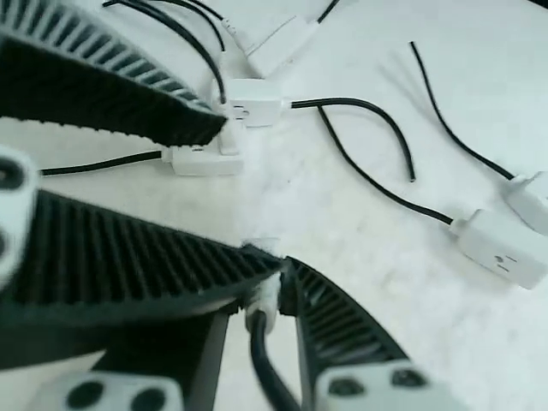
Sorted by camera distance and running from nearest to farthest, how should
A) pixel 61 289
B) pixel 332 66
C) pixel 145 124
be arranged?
pixel 61 289 < pixel 145 124 < pixel 332 66

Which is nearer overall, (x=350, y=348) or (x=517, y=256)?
(x=350, y=348)

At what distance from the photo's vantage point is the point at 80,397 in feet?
0.231

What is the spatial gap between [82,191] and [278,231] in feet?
0.441

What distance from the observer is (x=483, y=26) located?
340mm

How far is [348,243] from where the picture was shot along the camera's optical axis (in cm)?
25.3

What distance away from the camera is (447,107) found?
1.000 ft

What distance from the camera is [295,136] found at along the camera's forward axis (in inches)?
11.52

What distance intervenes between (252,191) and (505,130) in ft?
0.646

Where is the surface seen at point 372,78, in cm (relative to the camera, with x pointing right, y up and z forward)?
(8.4, 9.9, 31.8)

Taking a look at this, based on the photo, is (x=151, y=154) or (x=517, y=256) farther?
(x=151, y=154)

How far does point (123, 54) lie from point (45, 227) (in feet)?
0.128

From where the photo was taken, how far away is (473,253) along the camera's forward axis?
0.815 feet

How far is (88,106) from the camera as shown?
0.085m

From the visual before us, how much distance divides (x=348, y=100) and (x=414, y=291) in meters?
0.152

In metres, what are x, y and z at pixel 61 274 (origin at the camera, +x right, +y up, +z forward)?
(-0.037, -0.013, 0.070)

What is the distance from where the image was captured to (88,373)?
7.5cm

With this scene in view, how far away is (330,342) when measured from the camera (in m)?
0.090

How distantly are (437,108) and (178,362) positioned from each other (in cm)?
28.9

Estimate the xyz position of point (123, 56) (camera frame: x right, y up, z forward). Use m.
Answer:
(-0.031, 0.030, 0.083)

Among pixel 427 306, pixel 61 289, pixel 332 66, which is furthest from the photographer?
pixel 332 66

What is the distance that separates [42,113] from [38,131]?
0.774ft

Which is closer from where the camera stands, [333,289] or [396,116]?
[333,289]
